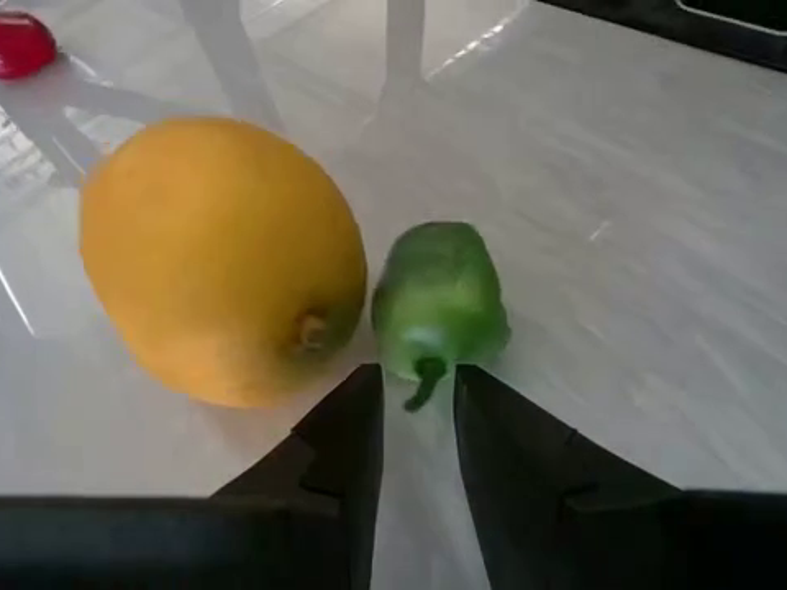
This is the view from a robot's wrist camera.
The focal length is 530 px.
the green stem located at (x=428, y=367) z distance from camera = 0.108 m
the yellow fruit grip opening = 0.049 m
